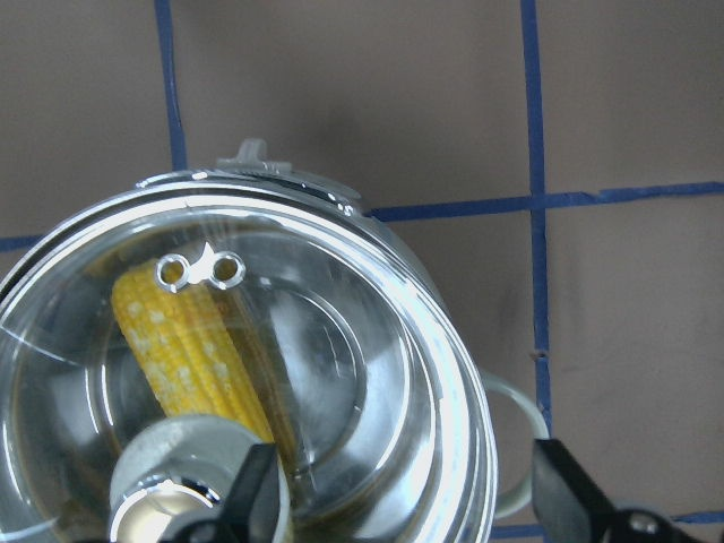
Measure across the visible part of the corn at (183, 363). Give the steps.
True size ≈ 4.7 cm
Opposite edges: (149, 381), (231, 339)
Size in pixels = sqrt((231 - 149)^2 + (381 - 339)^2) = 92 px
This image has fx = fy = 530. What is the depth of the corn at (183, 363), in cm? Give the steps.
Depth = focal length * true size / size in pixels = 530 * 4.7 / 92 = 27.1 cm
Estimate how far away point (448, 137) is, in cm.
35.3
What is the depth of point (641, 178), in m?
0.35
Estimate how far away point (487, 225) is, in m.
0.36
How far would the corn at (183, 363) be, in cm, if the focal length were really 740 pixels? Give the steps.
Depth = focal length * true size / size in pixels = 740 * 4.7 / 92 = 37.8 cm
